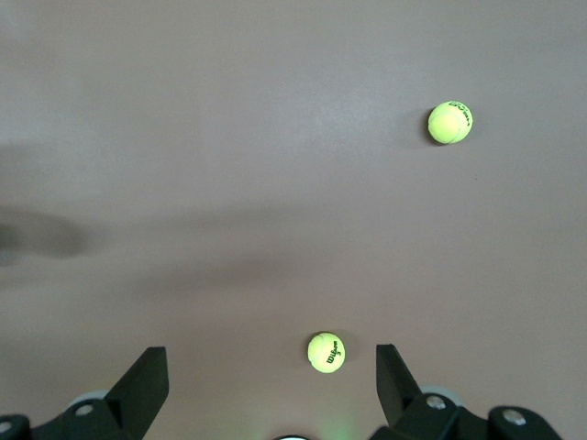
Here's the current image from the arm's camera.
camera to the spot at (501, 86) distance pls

I'd say 59.3 cm.

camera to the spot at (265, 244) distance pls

I'd say 64.4 cm.

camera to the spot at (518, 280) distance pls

I'd say 66.1 cm.

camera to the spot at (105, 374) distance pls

I'd say 69.3 cm.

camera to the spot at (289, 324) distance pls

I'd say 67.5 cm.

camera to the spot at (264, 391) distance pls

I'd say 70.4 cm.

